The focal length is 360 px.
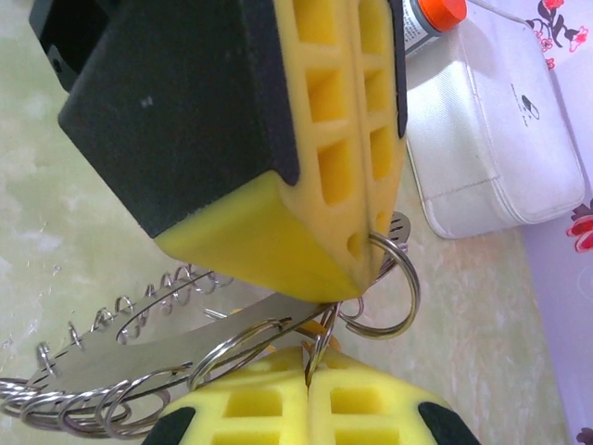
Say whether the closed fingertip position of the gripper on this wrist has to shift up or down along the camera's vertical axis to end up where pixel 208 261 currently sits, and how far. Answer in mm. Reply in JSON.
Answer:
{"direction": "up", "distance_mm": 30}

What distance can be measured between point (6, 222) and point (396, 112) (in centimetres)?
21.0

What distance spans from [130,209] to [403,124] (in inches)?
2.36

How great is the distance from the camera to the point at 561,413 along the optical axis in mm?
494

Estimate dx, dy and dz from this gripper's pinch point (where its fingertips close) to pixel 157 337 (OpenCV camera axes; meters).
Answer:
(-0.089, 0.034, 0.127)

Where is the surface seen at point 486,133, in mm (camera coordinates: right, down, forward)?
(183, -88, 349)

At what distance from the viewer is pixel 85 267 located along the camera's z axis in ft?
0.675

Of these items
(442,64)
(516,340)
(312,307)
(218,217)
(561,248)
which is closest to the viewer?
(218,217)

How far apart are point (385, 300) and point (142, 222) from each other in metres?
0.306

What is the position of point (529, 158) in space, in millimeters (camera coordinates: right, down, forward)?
(245, -68, 380)

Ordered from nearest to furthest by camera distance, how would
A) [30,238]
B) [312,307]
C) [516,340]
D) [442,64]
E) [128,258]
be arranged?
[312,307] → [30,238] → [128,258] → [442,64] → [516,340]

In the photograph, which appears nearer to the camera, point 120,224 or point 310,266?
point 310,266

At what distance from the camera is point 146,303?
0.705 feet

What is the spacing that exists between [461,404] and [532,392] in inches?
6.27

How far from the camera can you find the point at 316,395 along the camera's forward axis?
0.067 metres

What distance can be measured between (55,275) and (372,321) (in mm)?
247

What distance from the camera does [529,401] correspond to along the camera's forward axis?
1.479 ft

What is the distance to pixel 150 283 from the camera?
0.735 ft

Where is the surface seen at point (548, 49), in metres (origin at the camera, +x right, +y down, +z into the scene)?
(0.378, -0.263, 0.540)

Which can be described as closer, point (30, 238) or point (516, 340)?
point (30, 238)

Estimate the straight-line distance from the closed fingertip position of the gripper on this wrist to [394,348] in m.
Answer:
0.269

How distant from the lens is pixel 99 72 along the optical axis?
0.186ft

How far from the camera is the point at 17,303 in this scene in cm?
18.5

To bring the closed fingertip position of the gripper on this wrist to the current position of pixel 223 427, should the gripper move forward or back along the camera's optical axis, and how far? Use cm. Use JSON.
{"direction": "back", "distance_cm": 3.4}

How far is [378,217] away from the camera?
0.246ft

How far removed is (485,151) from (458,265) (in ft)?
0.467
